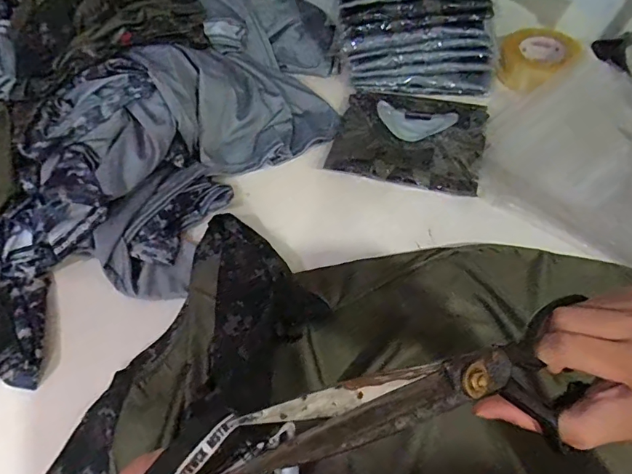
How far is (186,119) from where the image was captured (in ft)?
2.082

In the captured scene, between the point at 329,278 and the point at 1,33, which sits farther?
the point at 1,33

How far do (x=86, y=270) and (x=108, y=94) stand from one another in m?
0.234

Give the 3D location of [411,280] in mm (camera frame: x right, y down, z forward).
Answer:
(115, 52, 553)

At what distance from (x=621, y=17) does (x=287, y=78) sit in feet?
1.955

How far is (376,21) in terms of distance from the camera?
27.14 inches

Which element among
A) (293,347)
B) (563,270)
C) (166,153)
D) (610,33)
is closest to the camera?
(293,347)

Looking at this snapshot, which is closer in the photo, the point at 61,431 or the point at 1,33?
the point at 61,431

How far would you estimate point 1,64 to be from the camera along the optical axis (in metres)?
0.643

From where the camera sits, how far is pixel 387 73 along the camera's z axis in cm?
75.6

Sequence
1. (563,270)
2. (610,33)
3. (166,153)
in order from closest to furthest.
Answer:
1. (563,270)
2. (166,153)
3. (610,33)

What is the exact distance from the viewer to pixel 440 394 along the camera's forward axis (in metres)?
0.204

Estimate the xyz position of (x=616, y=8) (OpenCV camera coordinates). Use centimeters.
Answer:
(53.0, -40.3, 79.2)

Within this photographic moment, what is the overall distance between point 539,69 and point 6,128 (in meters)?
0.783

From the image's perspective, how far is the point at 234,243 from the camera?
1.898 ft

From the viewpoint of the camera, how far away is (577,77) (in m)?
0.680

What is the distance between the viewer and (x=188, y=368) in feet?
1.647

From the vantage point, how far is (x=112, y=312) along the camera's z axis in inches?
22.31

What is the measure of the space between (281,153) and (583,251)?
438 mm

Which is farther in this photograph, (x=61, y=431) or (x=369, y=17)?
(x=369, y=17)

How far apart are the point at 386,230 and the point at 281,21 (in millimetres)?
442

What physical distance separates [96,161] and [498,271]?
52.8cm

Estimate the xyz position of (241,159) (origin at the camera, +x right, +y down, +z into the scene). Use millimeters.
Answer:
(-112, -117, 703)
